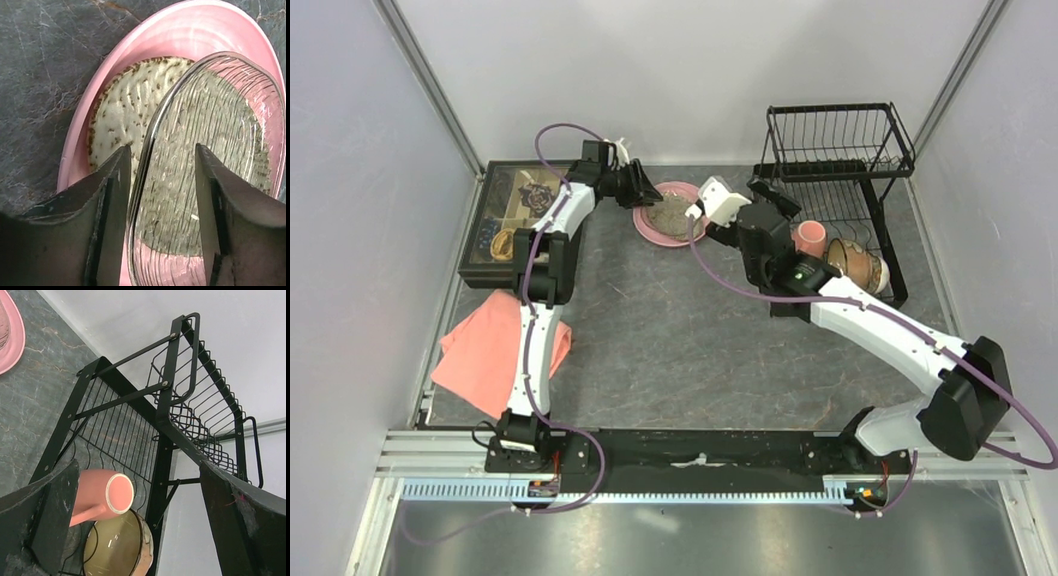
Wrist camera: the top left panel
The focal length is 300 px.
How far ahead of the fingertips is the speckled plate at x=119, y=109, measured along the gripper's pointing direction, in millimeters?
Approx. 18 mm

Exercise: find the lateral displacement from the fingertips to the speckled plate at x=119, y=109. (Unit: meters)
Left: 0.022 m

